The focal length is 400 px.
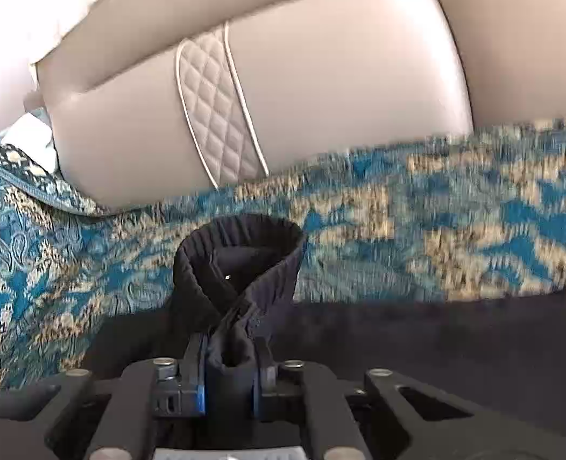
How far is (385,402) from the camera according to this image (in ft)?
0.25

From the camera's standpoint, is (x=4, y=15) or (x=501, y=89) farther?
(x=4, y=15)

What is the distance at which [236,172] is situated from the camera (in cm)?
56.4

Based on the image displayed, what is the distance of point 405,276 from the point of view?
0.29 m

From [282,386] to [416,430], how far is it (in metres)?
0.04

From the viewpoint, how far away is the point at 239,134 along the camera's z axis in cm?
53.9

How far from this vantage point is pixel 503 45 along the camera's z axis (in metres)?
0.43

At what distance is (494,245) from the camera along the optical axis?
0.28 m

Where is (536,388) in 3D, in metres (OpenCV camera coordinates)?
(0.147, 0.085, 0.181)

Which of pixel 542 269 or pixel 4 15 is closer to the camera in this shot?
pixel 542 269

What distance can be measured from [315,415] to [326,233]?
0.31 metres

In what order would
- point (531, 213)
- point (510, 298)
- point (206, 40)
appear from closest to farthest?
point (510, 298) < point (531, 213) < point (206, 40)

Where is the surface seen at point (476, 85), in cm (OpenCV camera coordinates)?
(26.4, -19.2, 46.8)

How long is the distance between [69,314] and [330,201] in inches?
12.85

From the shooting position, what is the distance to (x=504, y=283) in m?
0.25

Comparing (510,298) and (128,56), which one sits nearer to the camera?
(510,298)

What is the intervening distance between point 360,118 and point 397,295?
295mm

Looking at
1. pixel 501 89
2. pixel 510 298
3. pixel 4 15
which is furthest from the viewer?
pixel 4 15

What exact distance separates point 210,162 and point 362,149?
0.704 ft

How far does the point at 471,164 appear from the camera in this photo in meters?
0.39

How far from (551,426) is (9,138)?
2.743ft

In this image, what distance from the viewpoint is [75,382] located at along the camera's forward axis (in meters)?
0.08

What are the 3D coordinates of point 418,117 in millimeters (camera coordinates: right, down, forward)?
(178, -145, 489)
